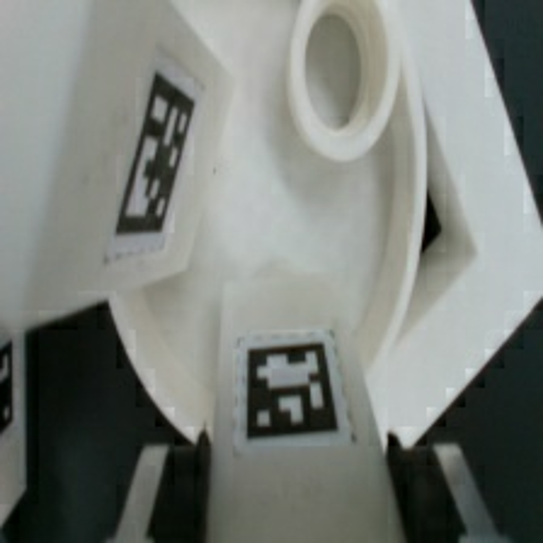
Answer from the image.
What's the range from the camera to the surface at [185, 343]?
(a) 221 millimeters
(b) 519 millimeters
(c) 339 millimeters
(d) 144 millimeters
d

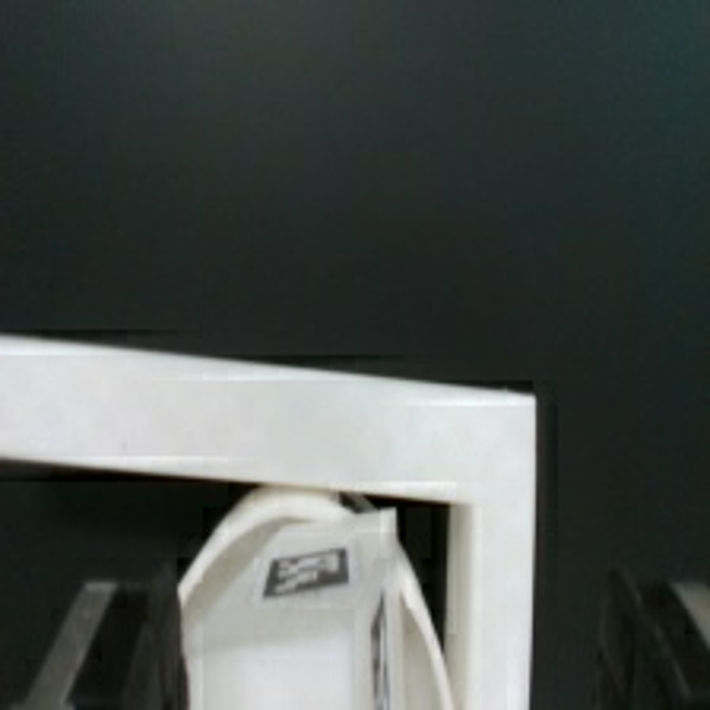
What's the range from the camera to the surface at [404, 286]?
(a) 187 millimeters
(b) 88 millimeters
a

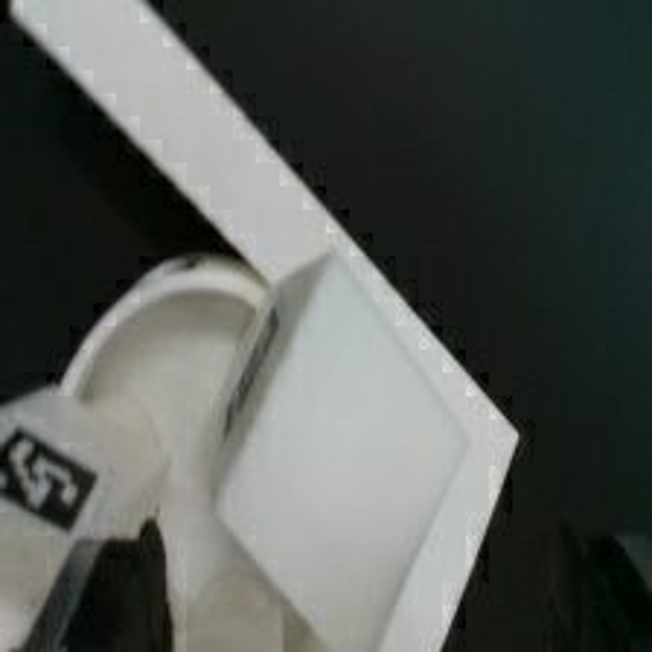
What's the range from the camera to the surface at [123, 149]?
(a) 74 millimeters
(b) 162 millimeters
b

